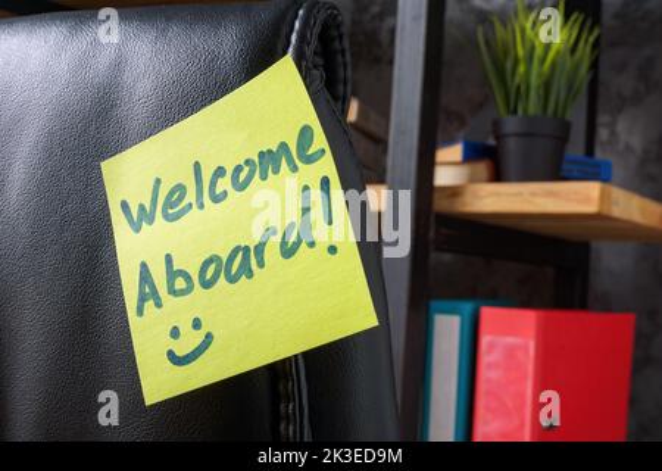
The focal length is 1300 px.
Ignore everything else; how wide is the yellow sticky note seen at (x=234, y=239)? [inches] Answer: 2.8 inches
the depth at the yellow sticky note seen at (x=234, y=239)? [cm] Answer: 35.8 centimetres
